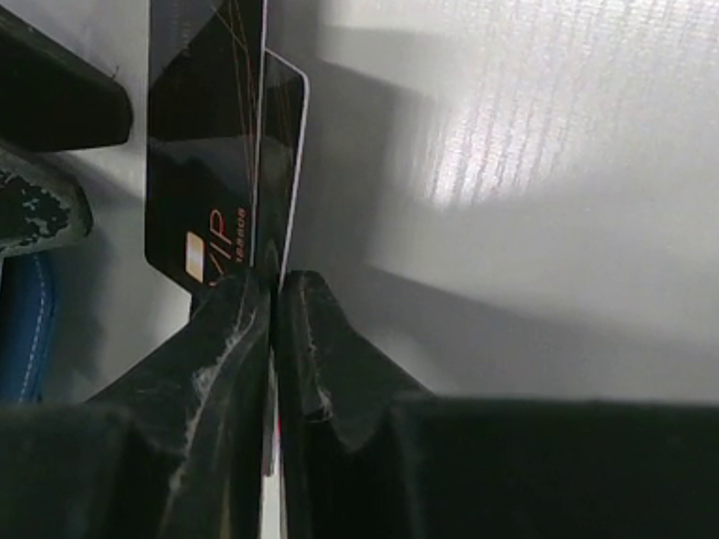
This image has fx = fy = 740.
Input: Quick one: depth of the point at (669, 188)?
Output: 12.3 centimetres
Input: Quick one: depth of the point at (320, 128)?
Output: 15.6 centimetres
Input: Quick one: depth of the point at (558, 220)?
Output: 13.4 centimetres
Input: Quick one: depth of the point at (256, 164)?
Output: 14.7 centimetres
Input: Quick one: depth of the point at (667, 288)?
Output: 12.7 centimetres
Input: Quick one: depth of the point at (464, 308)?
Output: 14.9 centimetres
